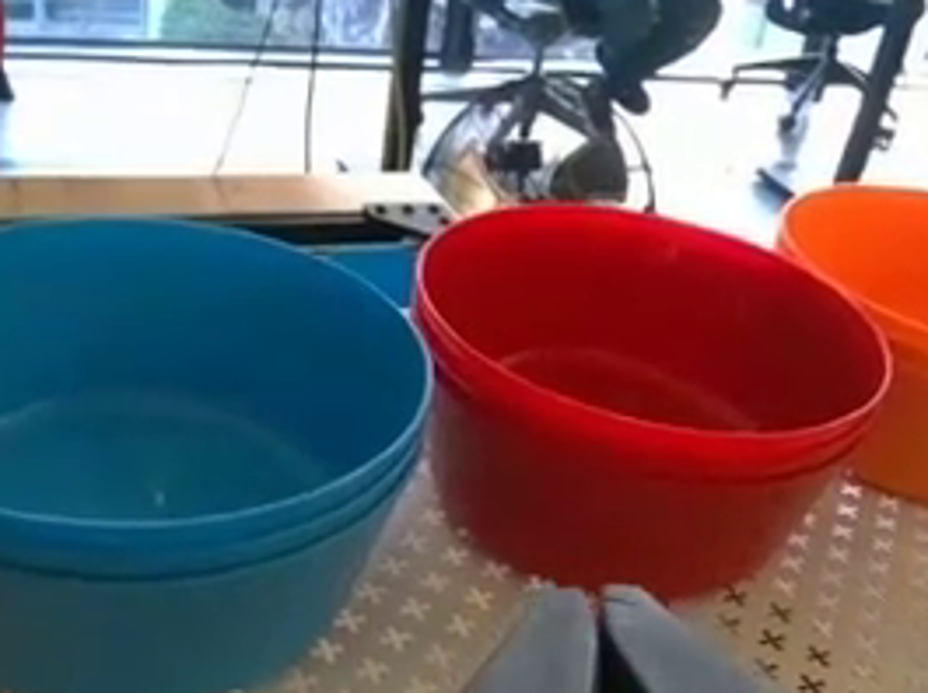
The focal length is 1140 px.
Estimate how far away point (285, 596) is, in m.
0.21
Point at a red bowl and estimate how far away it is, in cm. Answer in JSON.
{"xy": [632, 327], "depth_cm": 33.2}
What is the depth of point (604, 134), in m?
2.99
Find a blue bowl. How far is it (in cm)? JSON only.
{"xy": [117, 390], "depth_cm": 27.6}
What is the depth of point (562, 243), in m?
0.32
